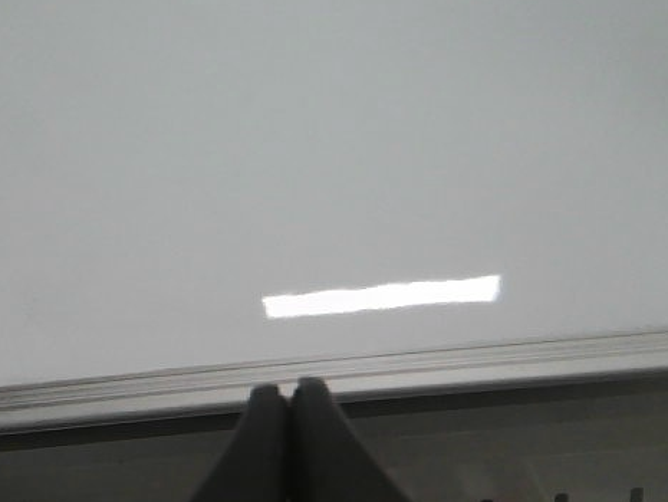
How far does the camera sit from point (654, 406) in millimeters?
~339 millimeters
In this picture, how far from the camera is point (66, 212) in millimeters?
~326 millimeters
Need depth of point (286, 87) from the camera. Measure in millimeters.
~332 millimeters
